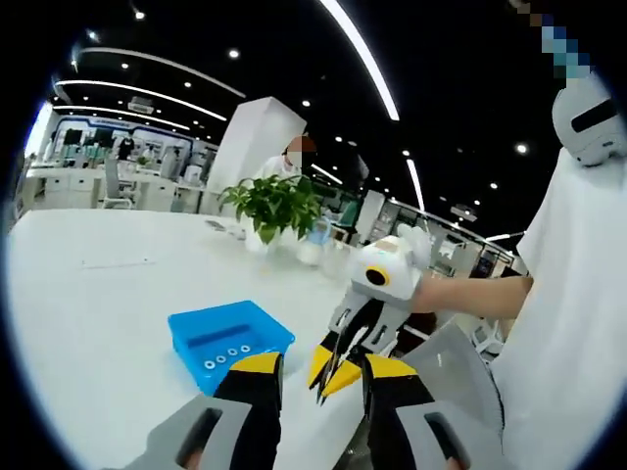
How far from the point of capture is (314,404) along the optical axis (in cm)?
24.3

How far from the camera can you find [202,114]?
3.38 metres

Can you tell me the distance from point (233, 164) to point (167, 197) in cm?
117.1

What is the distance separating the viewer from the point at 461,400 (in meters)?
0.17

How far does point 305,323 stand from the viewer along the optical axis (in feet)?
1.48

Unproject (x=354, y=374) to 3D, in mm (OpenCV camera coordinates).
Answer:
(30, 120, 181)

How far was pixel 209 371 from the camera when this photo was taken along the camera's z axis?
22.3 centimetres

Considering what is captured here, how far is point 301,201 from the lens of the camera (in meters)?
0.73

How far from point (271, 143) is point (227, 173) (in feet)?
2.78

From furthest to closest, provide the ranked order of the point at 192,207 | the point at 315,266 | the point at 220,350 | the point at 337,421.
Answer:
the point at 192,207, the point at 315,266, the point at 220,350, the point at 337,421

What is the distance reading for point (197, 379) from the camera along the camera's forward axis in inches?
7.24

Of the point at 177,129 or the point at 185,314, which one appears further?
the point at 177,129

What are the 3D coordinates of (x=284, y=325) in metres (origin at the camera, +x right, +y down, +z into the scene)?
(-0.084, 0.149, 0.415)

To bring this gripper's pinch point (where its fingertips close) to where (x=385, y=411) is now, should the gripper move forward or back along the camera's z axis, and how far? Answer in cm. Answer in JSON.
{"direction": "back", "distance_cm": 5.8}

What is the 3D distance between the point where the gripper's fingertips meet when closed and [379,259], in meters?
0.11

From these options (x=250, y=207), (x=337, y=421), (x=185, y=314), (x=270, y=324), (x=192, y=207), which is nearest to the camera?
(x=337, y=421)

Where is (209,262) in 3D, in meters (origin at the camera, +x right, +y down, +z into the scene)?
(-0.341, 0.023, 0.547)

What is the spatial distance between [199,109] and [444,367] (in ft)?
18.15

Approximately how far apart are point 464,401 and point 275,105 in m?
3.64

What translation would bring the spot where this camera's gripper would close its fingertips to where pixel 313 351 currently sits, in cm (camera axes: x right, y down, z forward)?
(-2.3, 12.7, 25.3)

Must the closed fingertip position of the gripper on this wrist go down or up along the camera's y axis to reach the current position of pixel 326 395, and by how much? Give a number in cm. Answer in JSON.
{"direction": "down", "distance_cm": 8.5}

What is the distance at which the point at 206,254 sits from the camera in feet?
1.94

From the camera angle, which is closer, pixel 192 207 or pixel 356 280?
pixel 356 280

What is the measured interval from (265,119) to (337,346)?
3.35m

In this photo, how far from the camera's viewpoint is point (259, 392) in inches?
2.64

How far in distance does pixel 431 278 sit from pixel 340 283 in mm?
547

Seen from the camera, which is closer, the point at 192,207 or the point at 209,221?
the point at 209,221
